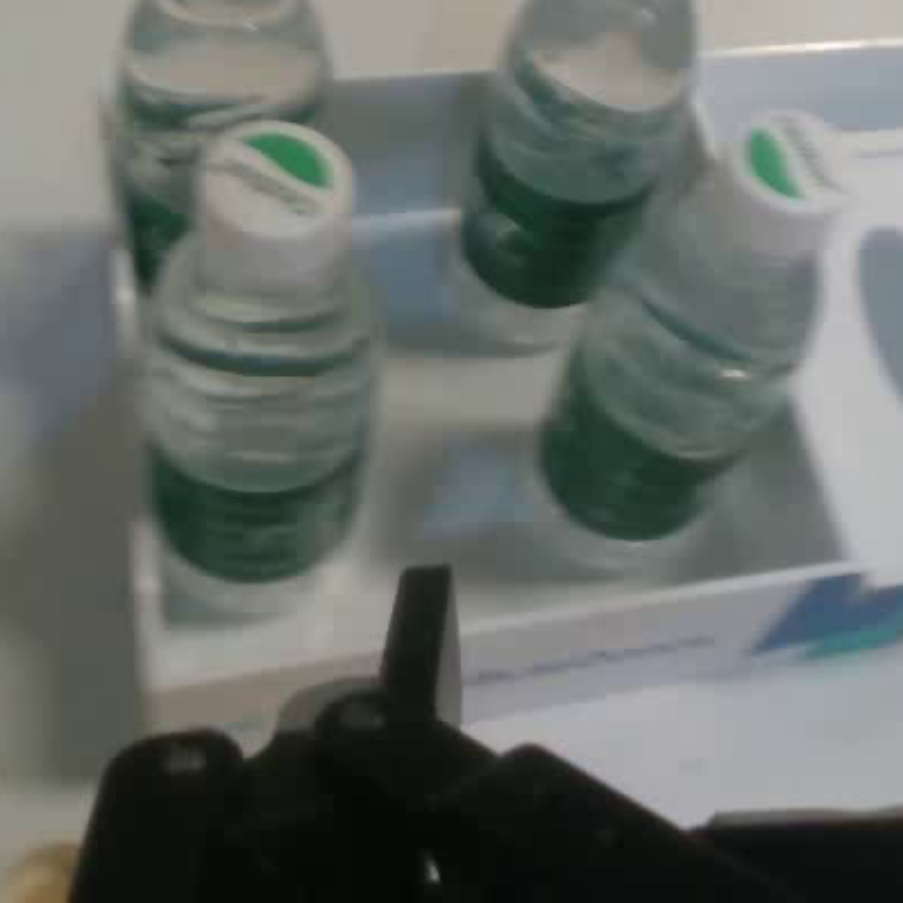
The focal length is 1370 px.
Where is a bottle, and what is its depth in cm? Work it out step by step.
Pixel: (221, 51)
Opposite edges: (120, 56), (317, 102)
Size in pixels = √((317 - 120)² + (102 - 56)²) = 202 px
Real size ≈ 5.2 cm
Depth = focal length × real size / size in pixels = 1370 × 5.2 / 202 = 35.3 cm
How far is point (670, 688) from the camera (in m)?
0.44
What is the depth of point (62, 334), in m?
0.47
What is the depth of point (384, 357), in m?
0.49
